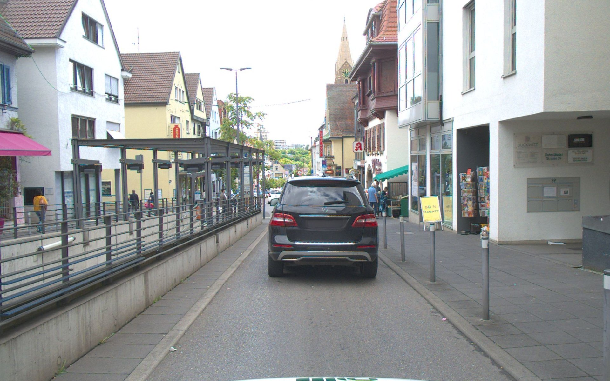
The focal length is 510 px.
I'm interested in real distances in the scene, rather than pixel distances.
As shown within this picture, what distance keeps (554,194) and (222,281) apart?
343 inches

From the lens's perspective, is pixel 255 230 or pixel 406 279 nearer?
pixel 406 279

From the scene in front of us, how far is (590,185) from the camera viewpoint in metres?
12.7

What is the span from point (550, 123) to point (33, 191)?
75.5ft

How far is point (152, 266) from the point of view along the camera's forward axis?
6929mm

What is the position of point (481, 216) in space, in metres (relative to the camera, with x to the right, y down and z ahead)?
(5.32, 0.86, 15.91)

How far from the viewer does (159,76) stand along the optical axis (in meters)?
47.3

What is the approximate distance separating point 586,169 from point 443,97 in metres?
5.65

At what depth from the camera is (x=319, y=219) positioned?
8.15 m

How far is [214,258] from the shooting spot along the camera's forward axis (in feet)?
35.7

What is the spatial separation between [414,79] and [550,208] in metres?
7.57

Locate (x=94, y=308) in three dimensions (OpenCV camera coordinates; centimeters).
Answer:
(-202, 108, 480)

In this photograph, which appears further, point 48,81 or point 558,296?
point 48,81

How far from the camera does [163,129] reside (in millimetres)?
44694

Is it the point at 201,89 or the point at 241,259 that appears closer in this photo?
the point at 241,259

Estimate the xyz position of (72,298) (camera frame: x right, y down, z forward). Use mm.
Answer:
(-2070, 926, 4468)

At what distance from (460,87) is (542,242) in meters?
5.13

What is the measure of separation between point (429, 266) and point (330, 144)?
57803mm

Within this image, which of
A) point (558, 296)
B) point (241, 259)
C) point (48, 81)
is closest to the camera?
point (558, 296)

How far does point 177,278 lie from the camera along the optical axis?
788cm

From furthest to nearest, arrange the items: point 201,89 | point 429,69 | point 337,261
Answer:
point 201,89 → point 429,69 → point 337,261

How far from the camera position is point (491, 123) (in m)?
13.2

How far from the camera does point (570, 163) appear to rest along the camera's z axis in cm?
1263
